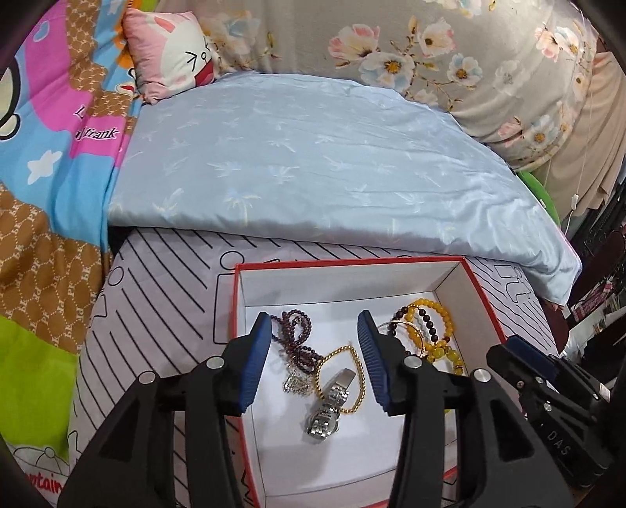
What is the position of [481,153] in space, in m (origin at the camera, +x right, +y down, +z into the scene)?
(0.662, -0.395, 0.717)

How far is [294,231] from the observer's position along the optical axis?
0.26 metres

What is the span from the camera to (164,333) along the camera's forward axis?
181 millimetres

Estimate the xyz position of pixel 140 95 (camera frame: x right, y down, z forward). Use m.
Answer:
(-0.480, -0.439, 0.426)

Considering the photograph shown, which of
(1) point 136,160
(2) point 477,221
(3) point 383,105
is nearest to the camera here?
(1) point 136,160

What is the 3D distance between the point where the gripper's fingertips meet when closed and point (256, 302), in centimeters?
10.0

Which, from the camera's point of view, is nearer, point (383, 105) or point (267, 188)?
point (267, 188)

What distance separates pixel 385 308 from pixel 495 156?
1.05 m

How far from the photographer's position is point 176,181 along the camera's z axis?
0.26 meters

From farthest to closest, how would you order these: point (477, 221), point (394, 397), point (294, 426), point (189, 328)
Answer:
point (477, 221)
point (189, 328)
point (294, 426)
point (394, 397)

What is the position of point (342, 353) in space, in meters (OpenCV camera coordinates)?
(0.027, 0.090, 0.204)

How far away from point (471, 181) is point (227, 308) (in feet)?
1.82

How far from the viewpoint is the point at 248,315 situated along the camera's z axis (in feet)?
0.70

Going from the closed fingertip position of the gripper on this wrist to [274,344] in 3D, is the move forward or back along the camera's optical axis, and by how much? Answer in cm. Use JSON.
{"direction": "forward", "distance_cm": 6.9}

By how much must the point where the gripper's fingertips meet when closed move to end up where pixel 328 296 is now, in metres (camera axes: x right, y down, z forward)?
(0.015, 0.005, 0.096)

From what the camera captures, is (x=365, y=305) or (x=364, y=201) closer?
(x=365, y=305)

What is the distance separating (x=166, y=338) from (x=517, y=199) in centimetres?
83.5

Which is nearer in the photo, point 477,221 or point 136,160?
point 136,160

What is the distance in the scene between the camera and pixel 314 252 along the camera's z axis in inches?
10.85

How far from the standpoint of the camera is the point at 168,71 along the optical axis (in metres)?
0.44

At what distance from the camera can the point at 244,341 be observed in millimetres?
91

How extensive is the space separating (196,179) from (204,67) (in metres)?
0.66

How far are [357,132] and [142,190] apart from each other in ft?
1.40

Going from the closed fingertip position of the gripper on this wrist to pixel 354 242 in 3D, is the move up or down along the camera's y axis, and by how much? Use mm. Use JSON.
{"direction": "up", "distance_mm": 49}

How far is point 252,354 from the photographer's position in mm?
85

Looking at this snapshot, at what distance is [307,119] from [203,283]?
41.3 centimetres

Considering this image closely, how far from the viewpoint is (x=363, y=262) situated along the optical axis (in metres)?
0.20
